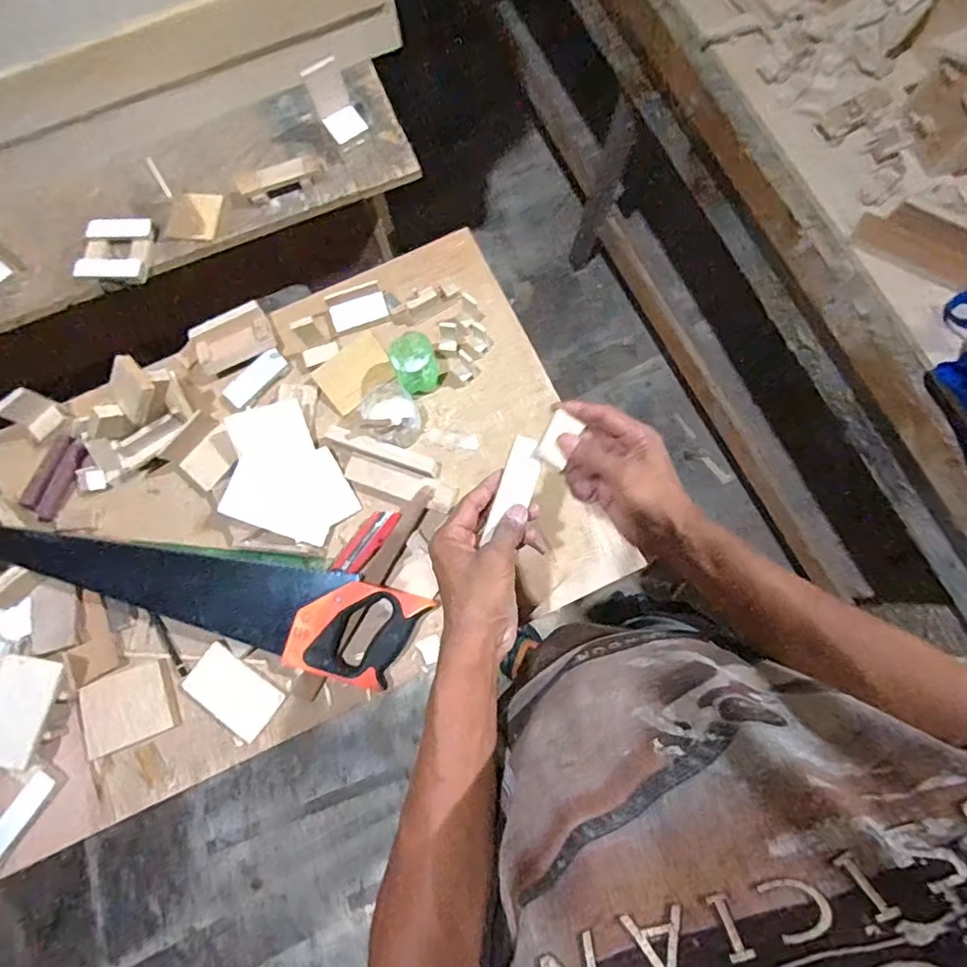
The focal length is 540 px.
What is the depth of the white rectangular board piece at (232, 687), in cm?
63.3
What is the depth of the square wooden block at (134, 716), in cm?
62.1
